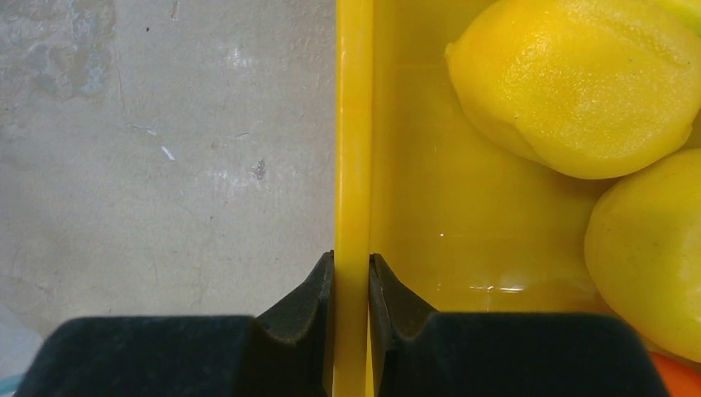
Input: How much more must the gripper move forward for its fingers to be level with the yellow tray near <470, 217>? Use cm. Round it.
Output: 3 cm
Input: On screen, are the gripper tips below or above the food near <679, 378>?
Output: Above
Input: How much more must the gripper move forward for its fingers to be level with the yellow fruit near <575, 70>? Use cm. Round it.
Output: 2 cm
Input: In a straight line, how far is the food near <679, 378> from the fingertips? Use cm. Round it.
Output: 13 cm
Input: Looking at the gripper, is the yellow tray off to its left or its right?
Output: Right
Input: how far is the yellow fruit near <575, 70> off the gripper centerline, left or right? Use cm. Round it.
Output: 7 cm to the right
